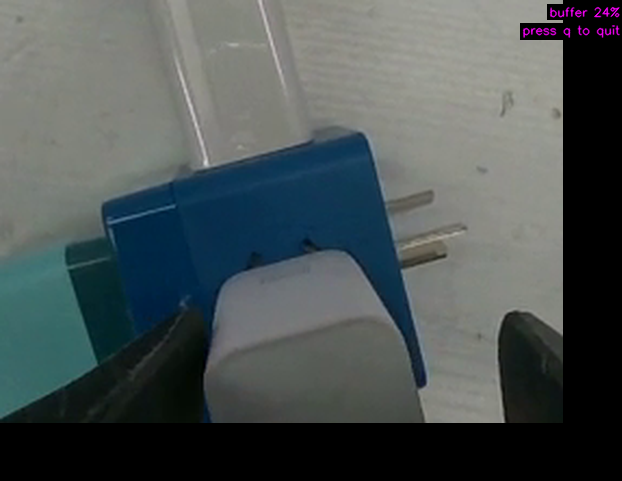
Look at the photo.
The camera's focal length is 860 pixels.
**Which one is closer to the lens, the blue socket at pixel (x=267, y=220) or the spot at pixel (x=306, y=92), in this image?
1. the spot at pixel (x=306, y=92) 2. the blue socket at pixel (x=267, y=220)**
2

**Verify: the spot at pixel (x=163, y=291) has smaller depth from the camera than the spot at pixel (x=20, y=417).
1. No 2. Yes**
1

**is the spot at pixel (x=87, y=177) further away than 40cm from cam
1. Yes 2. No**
2

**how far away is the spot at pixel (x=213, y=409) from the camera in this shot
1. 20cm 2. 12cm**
2

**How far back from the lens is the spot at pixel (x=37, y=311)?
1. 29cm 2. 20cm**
2

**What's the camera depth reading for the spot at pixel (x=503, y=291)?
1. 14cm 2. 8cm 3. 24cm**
3

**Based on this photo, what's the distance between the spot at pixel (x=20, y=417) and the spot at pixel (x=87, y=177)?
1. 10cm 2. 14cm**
2

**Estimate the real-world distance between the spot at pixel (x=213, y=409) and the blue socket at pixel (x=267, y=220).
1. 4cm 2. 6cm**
2

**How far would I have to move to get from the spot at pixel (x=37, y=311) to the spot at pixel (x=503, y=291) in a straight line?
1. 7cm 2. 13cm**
2

